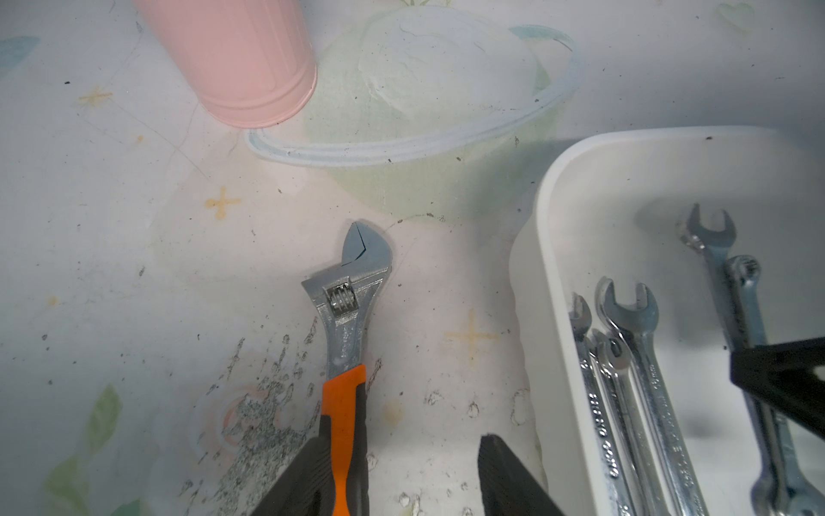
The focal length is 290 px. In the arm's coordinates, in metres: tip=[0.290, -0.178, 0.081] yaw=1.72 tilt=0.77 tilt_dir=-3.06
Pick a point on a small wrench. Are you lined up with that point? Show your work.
Small wrench: at (631, 323)
Spot straight below the gripper: (395, 410)
Offset right in the picture ≈ 0.149 m
Offset up in the picture ≈ 0.046 m
Picture right, in the arm's axes = (cos(yaw), sin(yaw)) = (cos(1.72), sin(1.72)) = (-0.149, 0.989)
Picture up, in the arm's axes = (-sin(yaw), cos(yaw)) = (-0.989, -0.149)
Move = offset right * picture right + offset up * picture up = 0.149 * (-0.149, 0.989) + 0.046 * (-0.989, -0.149) = (-0.068, 0.141) m
Target = tip + move = (0.290, -0.178) + (-0.068, 0.141) = (0.222, -0.037) m
Distance to move = sqrt((-0.068)^2 + 0.141^2) = 0.157 m
Lined up (within 0.02 m)? 0.157 >= 0.02, so no
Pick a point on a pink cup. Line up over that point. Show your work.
Pink cup: at (239, 47)
Spot straight below the gripper: (395, 410)
Offset right in the picture ≈ -0.092 m
Offset up in the picture ≈ 0.187 m
Picture right, in the arm's axes = (cos(yaw), sin(yaw)) = (cos(1.72), sin(1.72)) = (-0.149, 0.989)
Picture up, in the arm's axes = (-sin(yaw), cos(yaw)) = (-0.989, -0.149)
Move = offset right * picture right + offset up * picture up = -0.092 * (-0.149, 0.989) + 0.187 * (-0.989, -0.149) = (-0.171, -0.119) m
Target = tip + move = (0.290, -0.178) + (-0.171, -0.119) = (0.119, -0.297) m
Distance to move = sqrt((-0.171)^2 + (-0.119)^2) = 0.208 m
Lined up already (within 0.02 m)? 0.208 >= 0.02, so no
